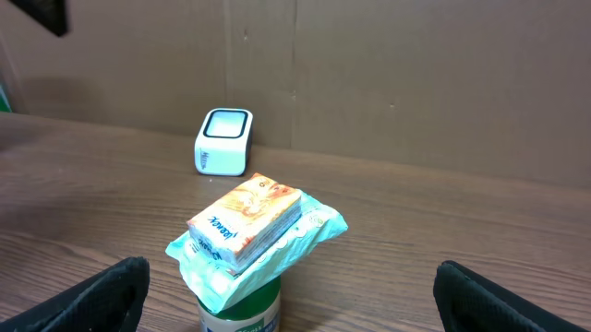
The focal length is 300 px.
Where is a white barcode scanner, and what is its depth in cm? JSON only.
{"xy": [224, 137], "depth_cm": 52.7}
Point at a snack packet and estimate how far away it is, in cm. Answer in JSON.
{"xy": [220, 286], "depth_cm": 19.4}
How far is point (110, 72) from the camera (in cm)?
70.9
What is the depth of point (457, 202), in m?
0.484
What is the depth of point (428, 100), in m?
0.553
